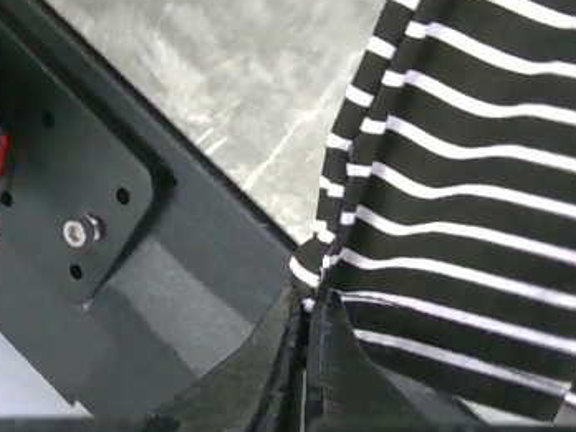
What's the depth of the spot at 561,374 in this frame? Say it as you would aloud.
seventeen centimetres
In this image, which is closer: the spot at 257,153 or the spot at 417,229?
the spot at 417,229
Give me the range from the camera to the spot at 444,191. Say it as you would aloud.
seventeen centimetres
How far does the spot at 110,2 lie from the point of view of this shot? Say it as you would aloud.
twenty-three centimetres
